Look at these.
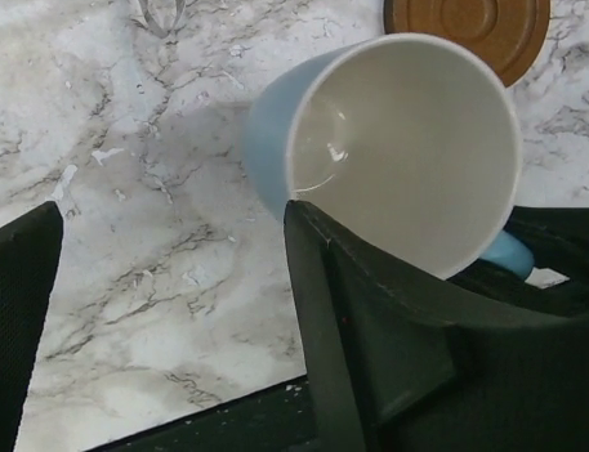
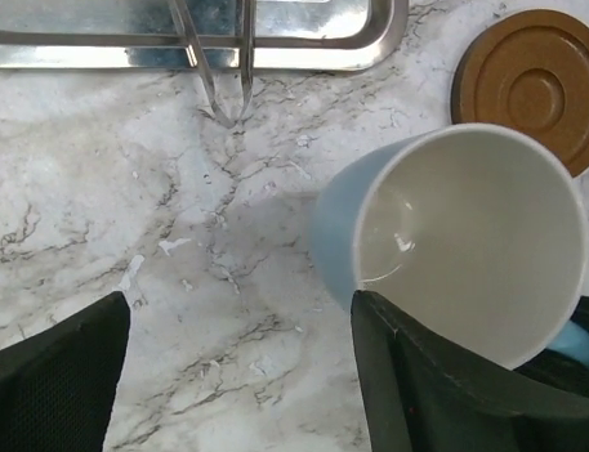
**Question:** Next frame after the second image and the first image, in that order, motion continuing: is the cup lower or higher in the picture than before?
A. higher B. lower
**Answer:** A. higher

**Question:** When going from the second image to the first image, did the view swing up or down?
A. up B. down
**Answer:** B. down

